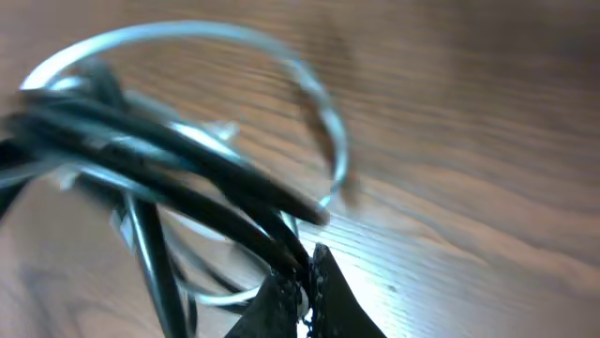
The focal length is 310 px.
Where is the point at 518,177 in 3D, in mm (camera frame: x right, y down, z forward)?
(134, 6, 182)

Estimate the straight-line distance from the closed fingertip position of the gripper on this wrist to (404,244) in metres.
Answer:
0.137

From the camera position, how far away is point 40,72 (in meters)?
0.363

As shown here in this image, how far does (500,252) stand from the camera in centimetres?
18.6

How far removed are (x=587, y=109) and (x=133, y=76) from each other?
36.0 centimetres

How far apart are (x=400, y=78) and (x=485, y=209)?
101 millimetres

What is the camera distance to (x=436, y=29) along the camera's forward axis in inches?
7.77

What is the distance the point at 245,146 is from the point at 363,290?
0.145m

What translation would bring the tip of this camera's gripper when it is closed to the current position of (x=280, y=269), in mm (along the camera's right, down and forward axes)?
(-4, -8, -16)

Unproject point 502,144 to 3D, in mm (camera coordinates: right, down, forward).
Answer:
(125, -14, 185)

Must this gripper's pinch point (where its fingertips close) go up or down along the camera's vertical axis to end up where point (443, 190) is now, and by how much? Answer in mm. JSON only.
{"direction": "up", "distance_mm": 20}

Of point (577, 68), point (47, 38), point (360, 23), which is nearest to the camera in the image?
point (577, 68)

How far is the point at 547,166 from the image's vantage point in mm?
176

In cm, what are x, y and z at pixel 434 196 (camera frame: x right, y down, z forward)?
(9.1, 1.9, 20.0)

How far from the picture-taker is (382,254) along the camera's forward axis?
0.703ft

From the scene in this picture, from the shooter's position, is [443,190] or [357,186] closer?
[443,190]

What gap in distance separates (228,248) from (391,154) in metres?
0.161

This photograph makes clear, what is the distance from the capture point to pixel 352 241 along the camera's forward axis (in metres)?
0.223

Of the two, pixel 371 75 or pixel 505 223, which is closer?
pixel 505 223

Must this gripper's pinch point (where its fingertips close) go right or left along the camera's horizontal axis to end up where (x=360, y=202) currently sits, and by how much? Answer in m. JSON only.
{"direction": "right", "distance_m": 0.046}

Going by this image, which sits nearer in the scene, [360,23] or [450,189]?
[450,189]

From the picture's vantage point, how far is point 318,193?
0.232 meters

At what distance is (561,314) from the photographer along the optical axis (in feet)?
0.575

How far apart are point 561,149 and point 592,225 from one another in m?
0.045

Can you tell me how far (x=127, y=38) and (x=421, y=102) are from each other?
29.1cm

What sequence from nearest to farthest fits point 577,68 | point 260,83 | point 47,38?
point 577,68 < point 260,83 < point 47,38

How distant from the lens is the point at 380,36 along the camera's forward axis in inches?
8.32
